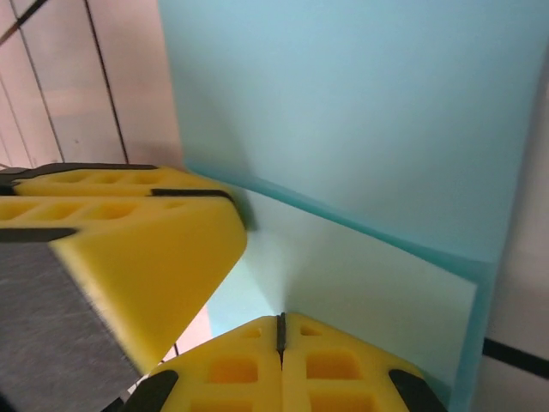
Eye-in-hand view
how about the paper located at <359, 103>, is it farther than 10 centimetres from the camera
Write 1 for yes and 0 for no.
0

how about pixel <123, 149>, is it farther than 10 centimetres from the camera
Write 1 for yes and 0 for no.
1

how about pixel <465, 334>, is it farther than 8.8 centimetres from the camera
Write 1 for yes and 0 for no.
0

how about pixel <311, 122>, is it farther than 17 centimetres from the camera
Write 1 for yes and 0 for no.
0

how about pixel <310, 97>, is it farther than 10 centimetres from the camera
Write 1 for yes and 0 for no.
0

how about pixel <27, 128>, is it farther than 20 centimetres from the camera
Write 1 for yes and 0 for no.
1

